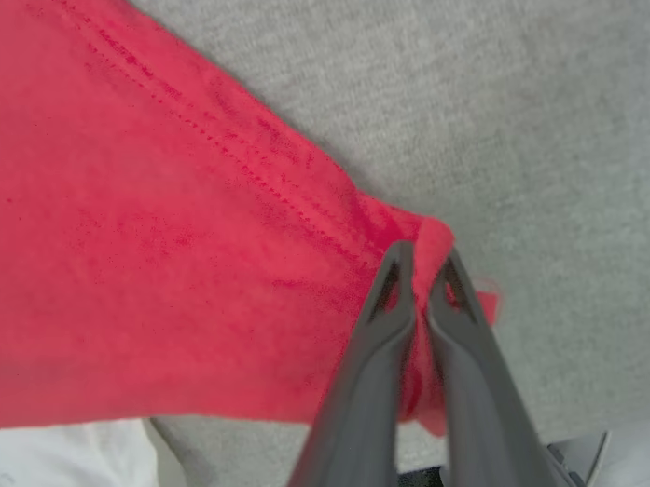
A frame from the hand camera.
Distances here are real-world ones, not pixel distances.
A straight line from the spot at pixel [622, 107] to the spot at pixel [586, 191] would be 24 millimetres long.
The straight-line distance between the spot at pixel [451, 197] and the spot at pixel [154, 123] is 79 millimetres.
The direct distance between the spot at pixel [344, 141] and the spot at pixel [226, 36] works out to 43 millimetres.
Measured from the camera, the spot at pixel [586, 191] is 112 millimetres away.
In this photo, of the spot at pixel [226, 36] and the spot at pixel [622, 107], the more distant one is the spot at pixel [226, 36].
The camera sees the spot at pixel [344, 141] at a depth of 127 millimetres.
